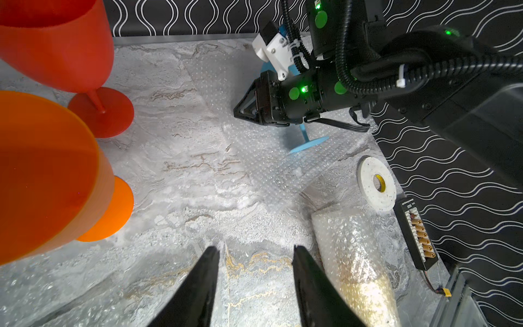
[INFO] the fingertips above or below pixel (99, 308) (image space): above
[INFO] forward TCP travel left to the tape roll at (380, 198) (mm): 281
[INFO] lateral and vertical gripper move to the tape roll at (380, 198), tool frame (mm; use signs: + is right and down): (289, 190)
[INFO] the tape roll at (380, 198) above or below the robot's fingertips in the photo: above
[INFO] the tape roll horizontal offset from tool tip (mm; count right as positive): 289
